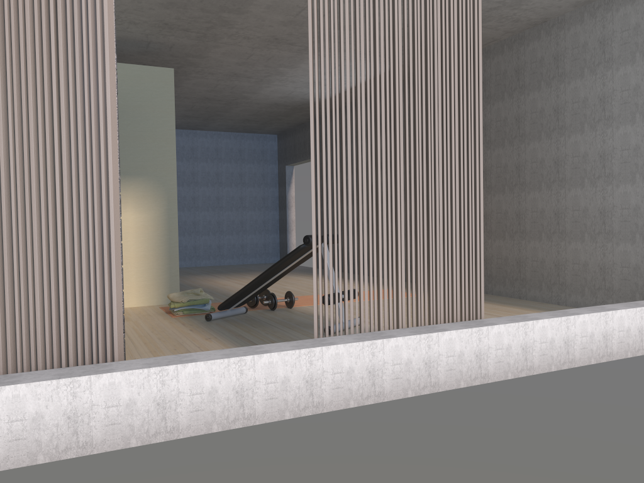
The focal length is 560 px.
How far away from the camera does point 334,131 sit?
2.83 metres

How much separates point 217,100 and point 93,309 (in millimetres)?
6756

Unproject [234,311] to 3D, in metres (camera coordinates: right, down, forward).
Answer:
(-0.80, 0.64, 5.09)

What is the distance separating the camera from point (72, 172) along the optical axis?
232 centimetres

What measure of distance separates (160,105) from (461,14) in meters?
3.70

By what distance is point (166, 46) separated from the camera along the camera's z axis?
601 centimetres

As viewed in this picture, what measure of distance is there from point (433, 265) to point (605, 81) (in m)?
2.99

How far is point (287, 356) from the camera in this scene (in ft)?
8.29

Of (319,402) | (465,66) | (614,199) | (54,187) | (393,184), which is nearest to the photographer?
(54,187)

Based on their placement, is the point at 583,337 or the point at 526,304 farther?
the point at 526,304

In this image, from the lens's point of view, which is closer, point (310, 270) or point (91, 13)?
point (91, 13)

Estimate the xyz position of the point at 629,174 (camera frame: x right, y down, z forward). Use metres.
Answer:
(2.60, -0.57, 4.71)

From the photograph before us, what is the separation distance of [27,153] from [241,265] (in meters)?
9.21

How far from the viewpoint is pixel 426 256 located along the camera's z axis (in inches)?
122

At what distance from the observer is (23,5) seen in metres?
2.24

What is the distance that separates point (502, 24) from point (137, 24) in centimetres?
355

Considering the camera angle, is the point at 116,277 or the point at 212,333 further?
the point at 212,333

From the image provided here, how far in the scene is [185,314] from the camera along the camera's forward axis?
17.1 ft

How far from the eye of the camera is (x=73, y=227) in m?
2.32

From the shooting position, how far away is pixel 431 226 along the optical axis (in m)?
3.15

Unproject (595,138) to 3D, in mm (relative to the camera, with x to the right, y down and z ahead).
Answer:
(2451, -926, 4991)

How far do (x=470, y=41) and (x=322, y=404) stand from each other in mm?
2186

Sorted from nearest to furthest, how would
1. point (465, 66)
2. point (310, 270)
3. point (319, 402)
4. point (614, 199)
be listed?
1. point (319, 402)
2. point (465, 66)
3. point (614, 199)
4. point (310, 270)
